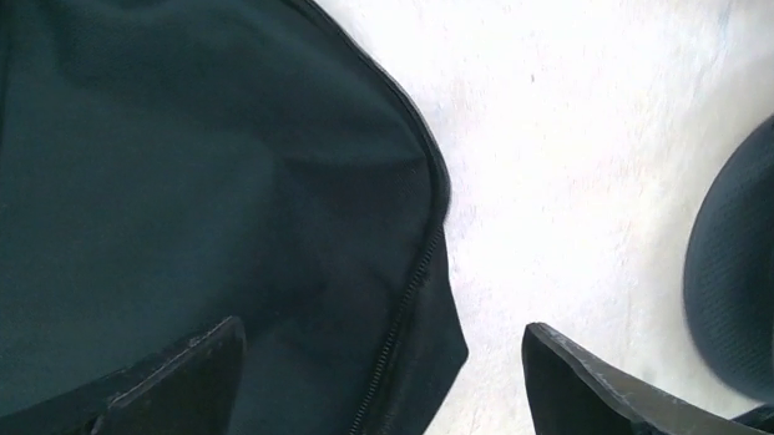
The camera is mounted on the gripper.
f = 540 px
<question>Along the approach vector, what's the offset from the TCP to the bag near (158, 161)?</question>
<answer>9 cm</answer>
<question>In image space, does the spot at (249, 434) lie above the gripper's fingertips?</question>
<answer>no</answer>
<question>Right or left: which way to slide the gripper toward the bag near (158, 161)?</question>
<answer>left</answer>
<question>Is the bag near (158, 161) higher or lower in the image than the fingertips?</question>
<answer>higher</answer>
